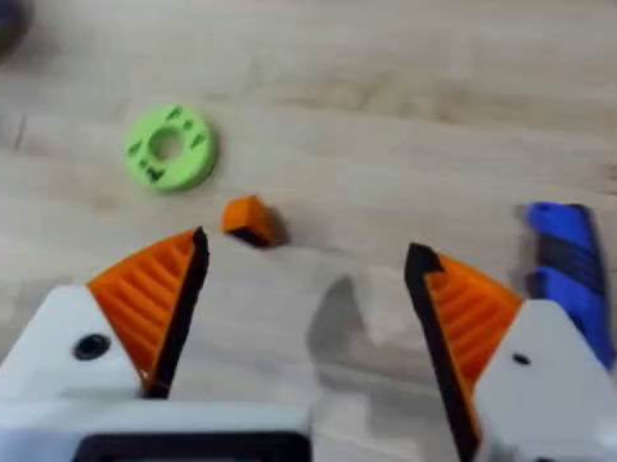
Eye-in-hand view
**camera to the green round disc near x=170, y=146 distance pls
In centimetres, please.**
Looks like 46.1 cm.

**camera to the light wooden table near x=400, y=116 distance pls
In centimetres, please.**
Looks like 42.6 cm.

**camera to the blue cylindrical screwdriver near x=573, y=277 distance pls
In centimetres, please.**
Looks like 33.3 cm.

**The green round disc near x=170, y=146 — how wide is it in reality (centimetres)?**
Around 9.2 cm across.

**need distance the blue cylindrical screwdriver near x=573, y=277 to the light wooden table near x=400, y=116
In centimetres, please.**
It comes to 19.5 cm.

